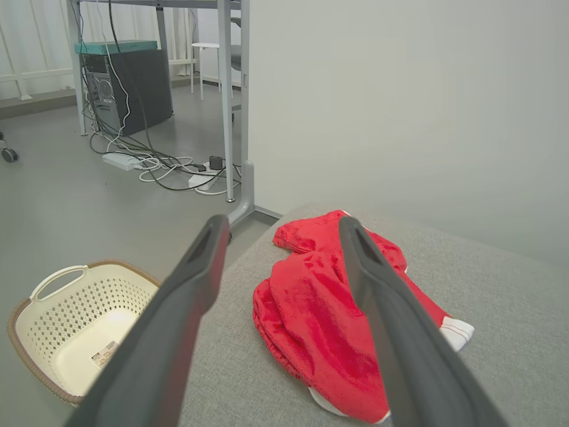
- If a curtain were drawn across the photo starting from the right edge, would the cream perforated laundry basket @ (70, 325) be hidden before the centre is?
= no
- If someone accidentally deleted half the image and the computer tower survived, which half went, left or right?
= right
